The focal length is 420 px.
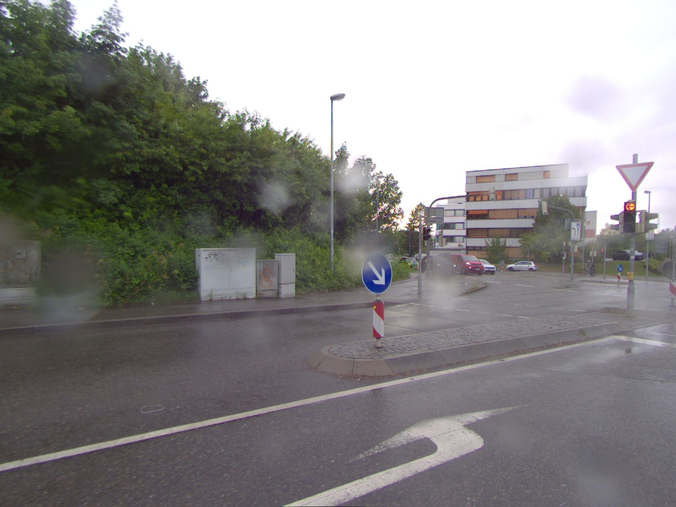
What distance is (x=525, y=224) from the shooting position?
7220 centimetres

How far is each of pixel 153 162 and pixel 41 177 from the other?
3.36 m

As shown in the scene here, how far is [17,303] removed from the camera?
10043mm

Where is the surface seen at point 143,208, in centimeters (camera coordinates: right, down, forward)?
(-674, -151, 1419)

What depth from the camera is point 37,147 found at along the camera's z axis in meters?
12.4

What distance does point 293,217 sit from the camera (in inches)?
847

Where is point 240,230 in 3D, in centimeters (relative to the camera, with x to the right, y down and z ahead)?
(-392, -86, 1651)

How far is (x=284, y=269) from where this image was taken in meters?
14.2

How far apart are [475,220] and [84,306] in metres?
72.9

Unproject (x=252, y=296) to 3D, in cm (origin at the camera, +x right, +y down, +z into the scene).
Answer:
(-279, 134, 1339)

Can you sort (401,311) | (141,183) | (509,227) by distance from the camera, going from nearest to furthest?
(401,311)
(141,183)
(509,227)

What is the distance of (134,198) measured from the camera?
46.2ft

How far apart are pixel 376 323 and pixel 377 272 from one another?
724 mm

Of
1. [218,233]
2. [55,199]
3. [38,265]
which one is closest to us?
[38,265]

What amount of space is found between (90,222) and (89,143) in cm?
242

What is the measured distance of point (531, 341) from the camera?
23.9 ft

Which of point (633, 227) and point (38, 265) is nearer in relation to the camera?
point (38, 265)

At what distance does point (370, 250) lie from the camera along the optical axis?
619 centimetres

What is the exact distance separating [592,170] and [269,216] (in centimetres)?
1260

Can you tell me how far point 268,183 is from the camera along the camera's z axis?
17.3 meters

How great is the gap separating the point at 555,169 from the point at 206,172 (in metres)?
68.8

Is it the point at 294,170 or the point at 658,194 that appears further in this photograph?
the point at 294,170
